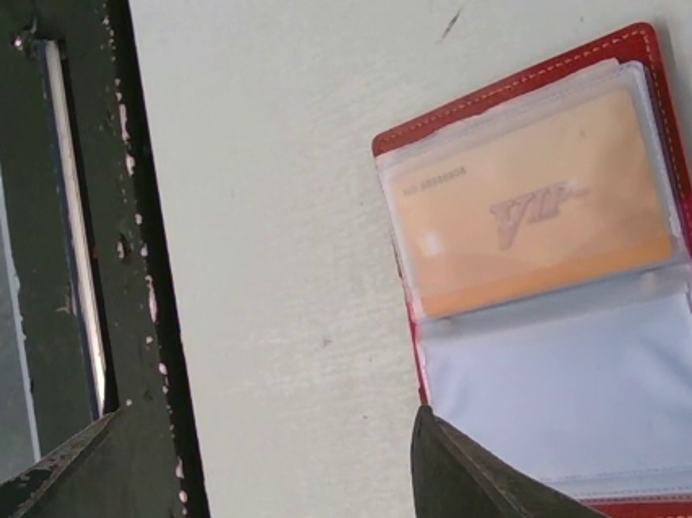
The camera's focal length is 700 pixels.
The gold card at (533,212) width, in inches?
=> 2.2 in.
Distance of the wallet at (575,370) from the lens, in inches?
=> 9.2 in.
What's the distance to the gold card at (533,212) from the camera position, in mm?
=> 236 mm.
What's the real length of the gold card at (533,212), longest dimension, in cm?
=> 8.7 cm.
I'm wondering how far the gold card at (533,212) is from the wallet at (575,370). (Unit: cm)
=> 5.5 cm.
